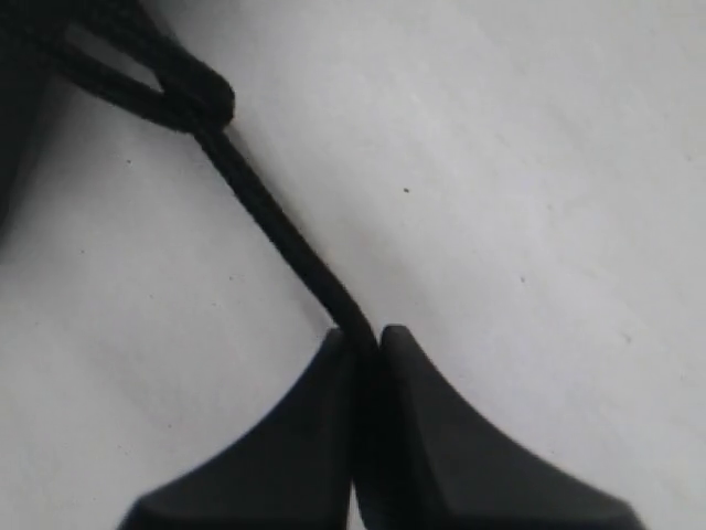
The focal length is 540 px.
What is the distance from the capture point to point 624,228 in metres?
0.19

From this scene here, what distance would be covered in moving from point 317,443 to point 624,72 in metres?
0.17

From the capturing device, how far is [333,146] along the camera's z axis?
18.5cm

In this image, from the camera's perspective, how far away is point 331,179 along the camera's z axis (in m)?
0.19

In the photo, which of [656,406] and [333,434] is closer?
[333,434]

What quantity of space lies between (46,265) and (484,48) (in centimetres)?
16.7

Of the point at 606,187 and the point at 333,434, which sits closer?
the point at 333,434

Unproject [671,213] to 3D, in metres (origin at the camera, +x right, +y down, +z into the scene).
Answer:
(0.110, -0.010, 0.189)

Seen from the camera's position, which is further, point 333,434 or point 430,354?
point 430,354

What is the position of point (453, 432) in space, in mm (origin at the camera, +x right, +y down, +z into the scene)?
(14, 26, 75)

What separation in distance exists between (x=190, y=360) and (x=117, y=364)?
26 mm

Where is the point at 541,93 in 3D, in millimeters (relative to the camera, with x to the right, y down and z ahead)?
(64, -50, 184)

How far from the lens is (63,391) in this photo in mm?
196

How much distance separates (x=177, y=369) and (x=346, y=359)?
11.5 centimetres

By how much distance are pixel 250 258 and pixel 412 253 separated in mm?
56

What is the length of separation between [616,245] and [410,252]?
7.1 centimetres

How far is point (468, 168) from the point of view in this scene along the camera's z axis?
18.7 centimetres

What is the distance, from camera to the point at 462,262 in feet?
0.63

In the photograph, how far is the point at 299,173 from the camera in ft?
0.61

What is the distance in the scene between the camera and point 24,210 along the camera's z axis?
0.19 metres

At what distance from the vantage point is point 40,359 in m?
0.19
